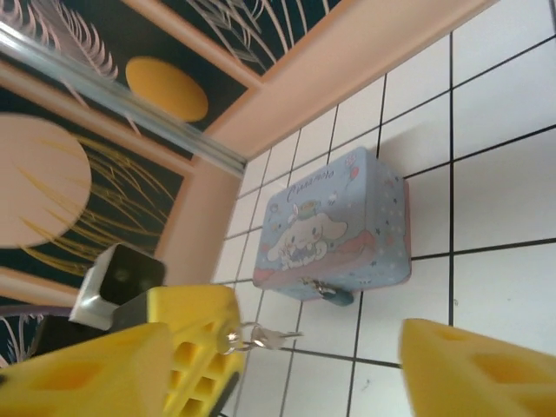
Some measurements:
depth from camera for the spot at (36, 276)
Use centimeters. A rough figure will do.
61 cm
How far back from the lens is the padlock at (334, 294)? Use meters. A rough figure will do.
0.37 m
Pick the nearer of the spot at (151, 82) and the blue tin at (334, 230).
the blue tin at (334, 230)
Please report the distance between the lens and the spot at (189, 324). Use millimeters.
141 mm
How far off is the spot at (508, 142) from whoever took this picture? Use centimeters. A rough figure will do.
31 cm
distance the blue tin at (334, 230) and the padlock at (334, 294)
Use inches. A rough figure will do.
3 in
